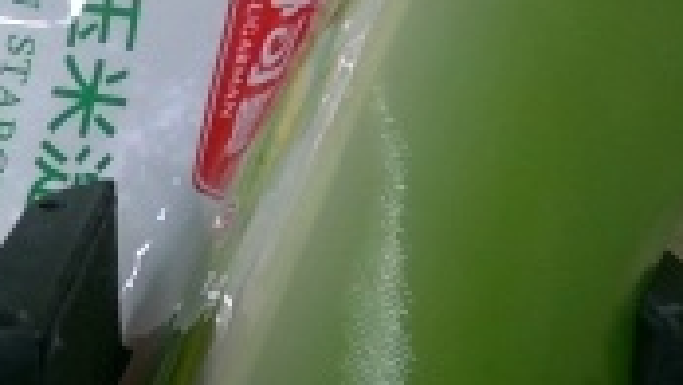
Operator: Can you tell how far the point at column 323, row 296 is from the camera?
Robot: 7.1 centimetres
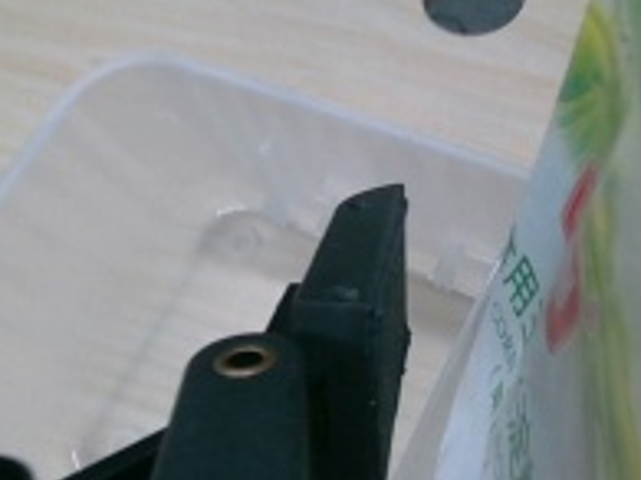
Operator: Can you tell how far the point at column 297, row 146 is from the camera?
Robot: 24.4 centimetres
